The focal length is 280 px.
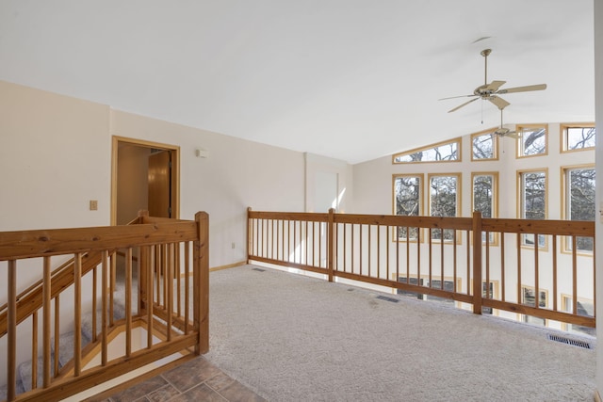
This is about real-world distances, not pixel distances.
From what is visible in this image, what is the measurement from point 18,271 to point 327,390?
3.12m

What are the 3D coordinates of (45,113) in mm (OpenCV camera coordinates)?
(-2589, -887, 2869)

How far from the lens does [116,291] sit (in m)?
3.46

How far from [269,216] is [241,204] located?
617mm

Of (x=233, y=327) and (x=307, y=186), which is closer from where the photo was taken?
(x=233, y=327)

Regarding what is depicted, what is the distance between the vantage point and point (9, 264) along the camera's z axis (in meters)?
1.29

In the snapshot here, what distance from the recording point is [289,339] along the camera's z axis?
2.21 meters

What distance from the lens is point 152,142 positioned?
3.76 m

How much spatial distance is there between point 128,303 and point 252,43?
242 cm

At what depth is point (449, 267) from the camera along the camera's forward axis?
712 cm

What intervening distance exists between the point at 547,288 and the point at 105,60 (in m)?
8.65

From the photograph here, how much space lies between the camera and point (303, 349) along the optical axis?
6.75 feet

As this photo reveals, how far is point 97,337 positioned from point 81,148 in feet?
6.48

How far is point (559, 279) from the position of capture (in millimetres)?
5980

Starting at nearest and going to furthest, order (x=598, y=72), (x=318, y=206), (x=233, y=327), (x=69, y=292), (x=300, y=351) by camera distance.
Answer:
(x=598, y=72), (x=300, y=351), (x=233, y=327), (x=69, y=292), (x=318, y=206)

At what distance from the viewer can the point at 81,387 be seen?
153 centimetres

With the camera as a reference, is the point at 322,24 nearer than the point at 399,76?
Yes

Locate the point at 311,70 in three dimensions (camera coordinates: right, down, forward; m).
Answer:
(0.11, -1.52, 3.29)

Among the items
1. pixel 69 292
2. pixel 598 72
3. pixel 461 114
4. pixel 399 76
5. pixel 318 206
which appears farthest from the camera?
pixel 318 206

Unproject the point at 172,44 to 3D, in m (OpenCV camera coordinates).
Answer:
(-1.15, -1.40, 2.54)

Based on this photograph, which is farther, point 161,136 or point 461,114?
point 461,114

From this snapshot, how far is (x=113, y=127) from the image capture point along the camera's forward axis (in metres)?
3.40

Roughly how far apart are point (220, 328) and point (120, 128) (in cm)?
270
